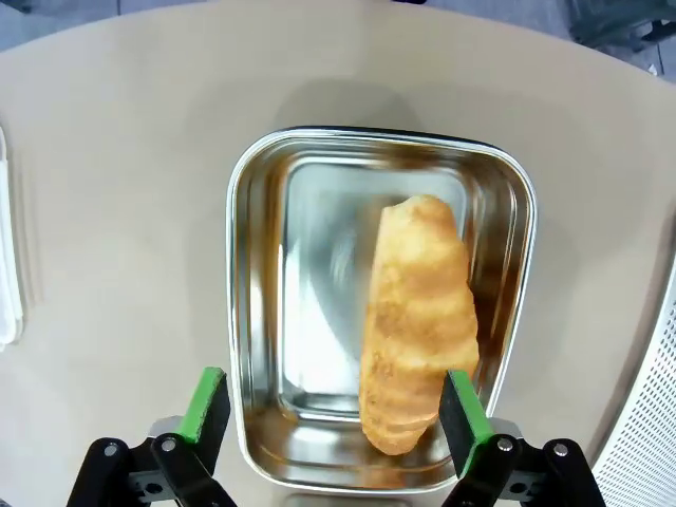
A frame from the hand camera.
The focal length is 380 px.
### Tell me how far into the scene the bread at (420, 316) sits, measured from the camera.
6.2 in

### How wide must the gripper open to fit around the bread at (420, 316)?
2.0 in

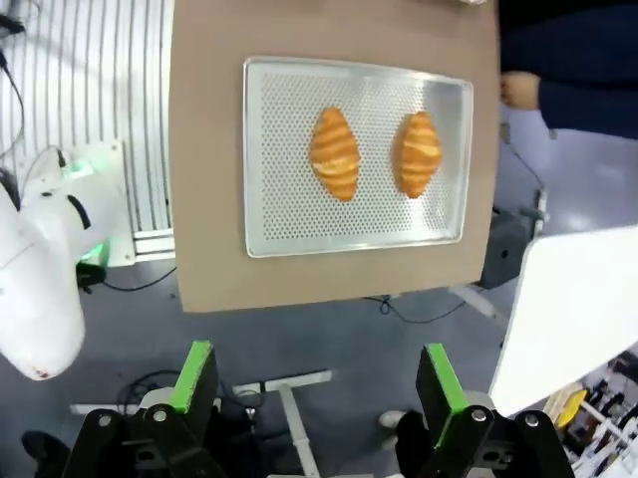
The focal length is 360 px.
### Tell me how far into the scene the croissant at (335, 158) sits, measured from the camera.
20.4 in

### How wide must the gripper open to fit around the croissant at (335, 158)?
2.8 in

